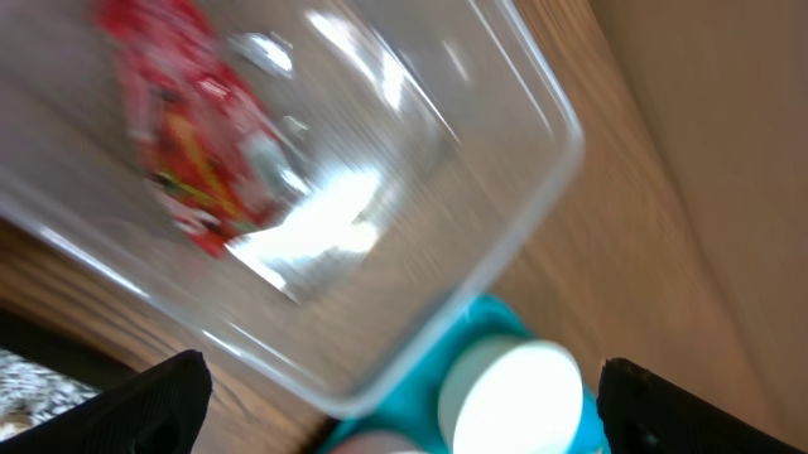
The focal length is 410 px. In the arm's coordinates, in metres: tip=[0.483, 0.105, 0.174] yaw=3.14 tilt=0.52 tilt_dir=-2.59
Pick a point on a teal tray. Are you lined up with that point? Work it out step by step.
Teal tray: at (405, 415)
Going straight down, the gripper lands at: (277, 232)
Gap right in the image: about 0.087 m
Gap up in the image: about -0.151 m
Image right, in the arm's axes = (cos(yaw), sin(yaw)) = (cos(3.14), sin(3.14)) = (-1.000, 0.002)
Image up, in the arm's axes = (-sin(yaw), cos(yaw)) = (-0.002, -1.000)
Move = gap right * image right + gap up * image up = 0.087 * (-1.000, 0.002) + (-0.151) * (-0.002, -1.000) = (-0.087, 0.151) m
New position = tip + move = (0.483, 0.105) + (-0.087, 0.151) = (0.396, 0.256) m
Distance to move = sqrt((-0.087)^2 + 0.151^2) = 0.174 m
Lined up (within 0.02 m)? 0.174 >= 0.02, so no
